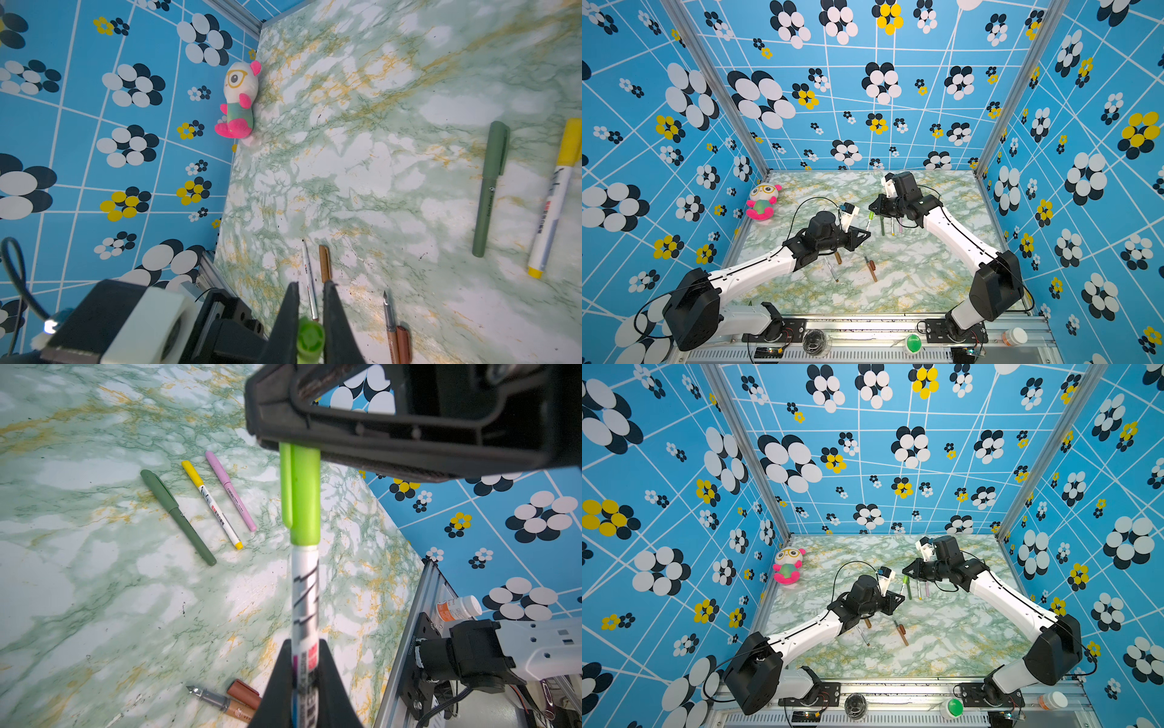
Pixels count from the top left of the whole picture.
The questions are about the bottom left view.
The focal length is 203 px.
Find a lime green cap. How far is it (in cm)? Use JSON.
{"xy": [302, 496], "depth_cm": 6.6}
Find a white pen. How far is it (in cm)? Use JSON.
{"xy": [304, 596], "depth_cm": 7.0}
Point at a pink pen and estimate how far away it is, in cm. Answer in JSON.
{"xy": [231, 490], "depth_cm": 31.0}
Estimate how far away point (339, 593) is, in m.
0.359
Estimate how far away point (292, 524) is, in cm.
6.9
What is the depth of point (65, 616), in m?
0.172
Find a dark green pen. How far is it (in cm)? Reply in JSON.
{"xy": [177, 516], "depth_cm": 25.0}
